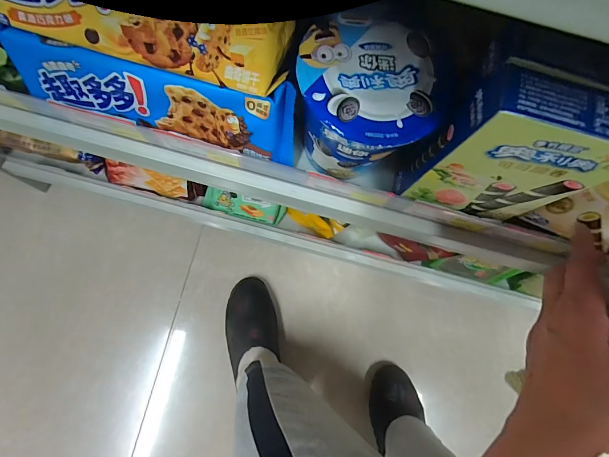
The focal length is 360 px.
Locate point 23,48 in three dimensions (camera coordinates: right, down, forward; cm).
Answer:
(-20.3, -12.9, 24.7)

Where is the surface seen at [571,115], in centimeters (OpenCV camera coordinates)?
(12.9, -5.5, 18.1)

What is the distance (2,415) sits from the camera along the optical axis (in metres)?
0.634

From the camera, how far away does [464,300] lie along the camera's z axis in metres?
0.676

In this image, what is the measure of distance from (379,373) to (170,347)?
392 millimetres

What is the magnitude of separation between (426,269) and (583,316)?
0.377 metres

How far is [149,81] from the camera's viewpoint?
0.246m

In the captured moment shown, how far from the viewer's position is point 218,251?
676mm

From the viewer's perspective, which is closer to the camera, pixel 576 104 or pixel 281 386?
pixel 576 104

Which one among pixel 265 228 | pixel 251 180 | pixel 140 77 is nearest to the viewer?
pixel 140 77

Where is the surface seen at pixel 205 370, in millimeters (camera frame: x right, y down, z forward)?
(-186, 265, 658)

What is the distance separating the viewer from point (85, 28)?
225mm

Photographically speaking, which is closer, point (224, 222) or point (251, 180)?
point (251, 180)

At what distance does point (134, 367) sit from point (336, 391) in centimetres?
37.6

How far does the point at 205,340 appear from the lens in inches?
26.07

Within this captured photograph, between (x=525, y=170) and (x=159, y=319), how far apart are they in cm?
62.6

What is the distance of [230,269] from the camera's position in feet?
2.220

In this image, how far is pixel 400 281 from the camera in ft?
2.297

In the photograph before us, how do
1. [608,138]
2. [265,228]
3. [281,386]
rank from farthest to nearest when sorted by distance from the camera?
[265,228] → [281,386] → [608,138]

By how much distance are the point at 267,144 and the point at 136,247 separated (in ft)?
1.587

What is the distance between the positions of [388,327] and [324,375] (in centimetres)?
15.3

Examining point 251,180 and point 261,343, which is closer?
point 251,180

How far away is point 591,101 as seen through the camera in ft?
0.604
